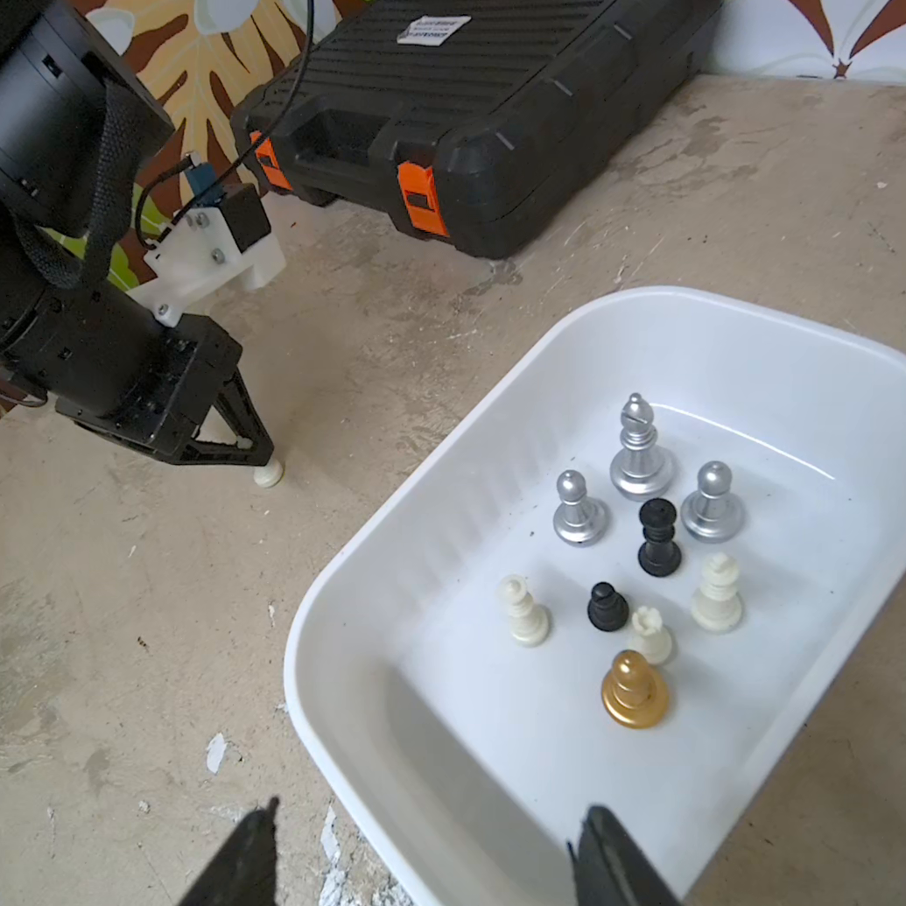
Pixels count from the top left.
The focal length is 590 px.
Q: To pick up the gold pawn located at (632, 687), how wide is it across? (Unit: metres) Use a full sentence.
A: Edge to edge, the gold pawn located at (632, 687) spans 0.028 m.
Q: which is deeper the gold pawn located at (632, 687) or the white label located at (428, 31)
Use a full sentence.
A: Of the gold pawn located at (632, 687) and the white label located at (428, 31), the more distant from the viewpoint is the white label.
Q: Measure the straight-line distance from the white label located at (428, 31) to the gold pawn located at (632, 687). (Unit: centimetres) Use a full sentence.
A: The segment joining the white label located at (428, 31) and the gold pawn located at (632, 687) has a length of 54.1 cm.
